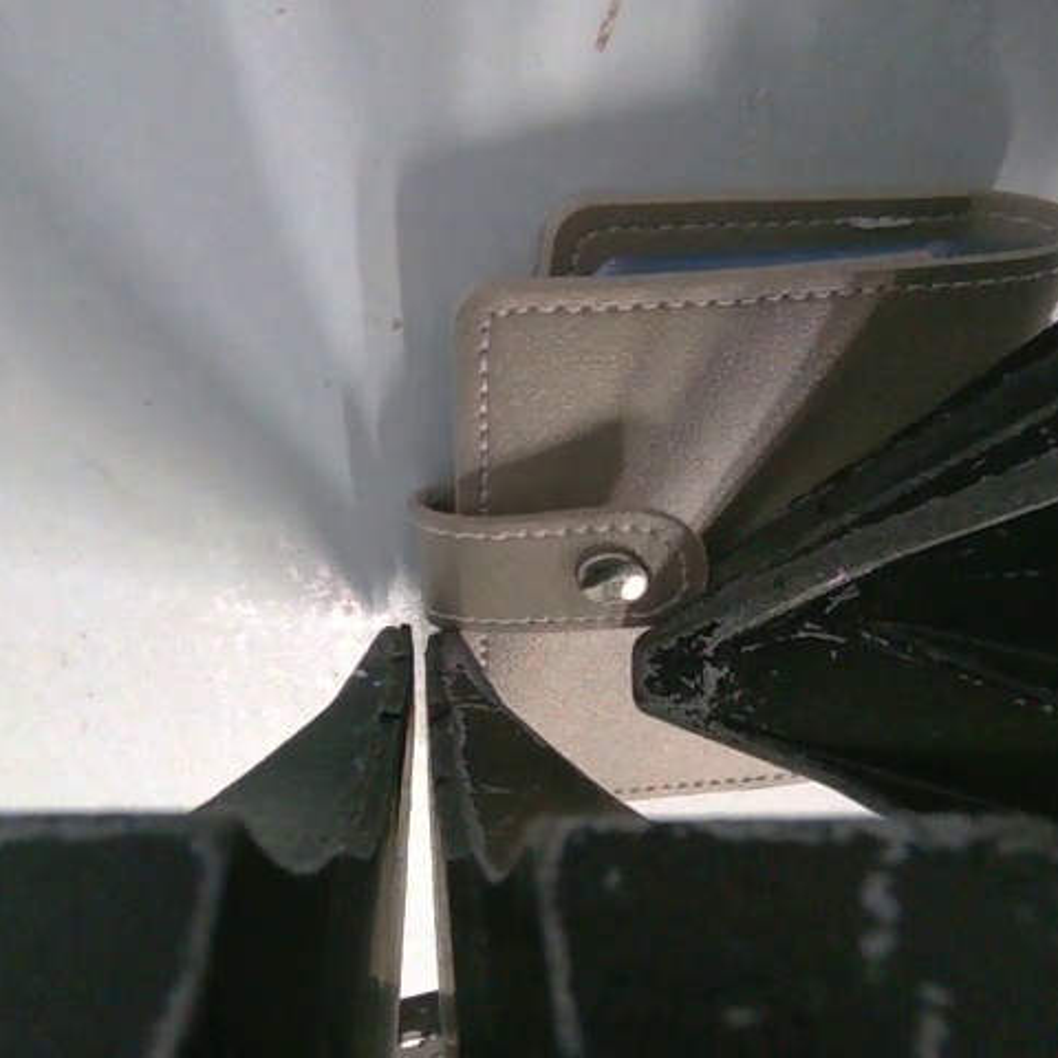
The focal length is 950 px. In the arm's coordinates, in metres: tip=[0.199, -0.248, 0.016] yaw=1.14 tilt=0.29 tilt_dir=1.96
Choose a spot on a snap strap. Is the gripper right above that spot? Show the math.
Snap strap: pixel (549, 571)
Where the gripper would land: (407, 614)
Gap right in the picture ≈ 0.018 m
Gap up in the picture ≈ 0.018 m
Picture right, in the arm's axes = (cos(yaw), sin(yaw)) = (cos(1.14), sin(1.14)) = (0.418, 0.909)
Picture up, in the arm's axes = (-sin(yaw), cos(yaw)) = (-0.909, 0.418)
Move = gap right × picture right + gap up × picture up = 0.018 × (0.418, 0.909) + 0.018 × (-0.909, 0.418) = (-0.009, 0.024) m
Target = tip + move = (0.199, -0.248) + (-0.009, 0.024) = (0.190, -0.224) m
Distance to move = √((-0.009)² + 0.024²) = 0.026 m
Lined up (within 0.02 m)? 0.026 ≥ 0.02, so no
